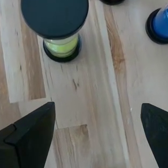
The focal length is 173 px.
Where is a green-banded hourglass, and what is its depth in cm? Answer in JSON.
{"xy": [56, 20], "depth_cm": 11.5}
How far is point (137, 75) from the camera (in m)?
0.216
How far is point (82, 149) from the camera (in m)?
0.208
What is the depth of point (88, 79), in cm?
21.3
